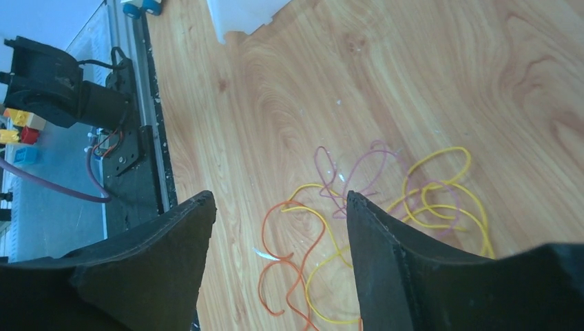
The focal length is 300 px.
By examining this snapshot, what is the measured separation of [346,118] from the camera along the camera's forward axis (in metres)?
0.27

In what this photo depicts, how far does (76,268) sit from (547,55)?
27.0 centimetres

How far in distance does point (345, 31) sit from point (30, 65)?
0.37 meters

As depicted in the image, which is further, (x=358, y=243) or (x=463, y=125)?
(x=463, y=125)

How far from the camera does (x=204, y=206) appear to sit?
13.3cm

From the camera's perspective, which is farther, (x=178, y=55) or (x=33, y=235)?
(x=33, y=235)

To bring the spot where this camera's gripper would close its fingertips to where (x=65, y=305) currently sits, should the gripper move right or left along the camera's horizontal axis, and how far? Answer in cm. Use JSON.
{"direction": "left", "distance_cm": 3.6}

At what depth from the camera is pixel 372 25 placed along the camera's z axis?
269 millimetres

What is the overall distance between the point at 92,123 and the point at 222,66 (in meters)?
0.22

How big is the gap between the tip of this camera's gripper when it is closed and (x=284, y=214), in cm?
13.9

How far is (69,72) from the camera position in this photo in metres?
0.38

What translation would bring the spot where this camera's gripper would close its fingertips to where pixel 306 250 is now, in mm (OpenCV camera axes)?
(22, 60, 116)

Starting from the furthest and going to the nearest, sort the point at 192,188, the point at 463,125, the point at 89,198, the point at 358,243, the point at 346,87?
the point at 89,198
the point at 192,188
the point at 346,87
the point at 463,125
the point at 358,243

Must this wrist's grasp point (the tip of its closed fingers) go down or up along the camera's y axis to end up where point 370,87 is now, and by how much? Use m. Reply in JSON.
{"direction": "up", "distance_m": 0.085}

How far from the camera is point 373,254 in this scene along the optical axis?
0.10 m

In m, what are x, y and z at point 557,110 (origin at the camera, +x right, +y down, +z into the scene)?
(0.171, -0.034, 0.187)

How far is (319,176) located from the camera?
10.67 inches

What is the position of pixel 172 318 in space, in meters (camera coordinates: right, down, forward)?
(-0.039, 0.052, 0.099)

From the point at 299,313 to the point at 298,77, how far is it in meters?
0.23

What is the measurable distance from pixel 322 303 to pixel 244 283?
3.44 inches

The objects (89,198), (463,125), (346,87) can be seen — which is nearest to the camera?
(463,125)

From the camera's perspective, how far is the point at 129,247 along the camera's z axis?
7.9 centimetres

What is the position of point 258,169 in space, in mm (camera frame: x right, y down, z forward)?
(-32, 6, 311)

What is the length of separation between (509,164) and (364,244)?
15.1cm

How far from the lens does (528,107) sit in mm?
195

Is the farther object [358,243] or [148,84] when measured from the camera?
[148,84]

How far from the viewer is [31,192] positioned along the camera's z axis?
637 millimetres
